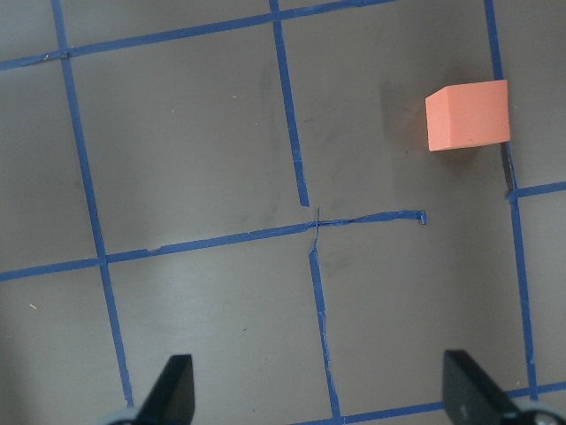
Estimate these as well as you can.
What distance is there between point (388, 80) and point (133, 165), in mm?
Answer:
305 mm
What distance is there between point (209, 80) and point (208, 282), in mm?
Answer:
232 mm
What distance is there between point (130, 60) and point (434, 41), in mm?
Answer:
341 mm
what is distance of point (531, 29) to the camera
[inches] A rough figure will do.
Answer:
18 in
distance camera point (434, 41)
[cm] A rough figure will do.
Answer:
46 cm
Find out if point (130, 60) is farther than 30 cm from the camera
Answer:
yes
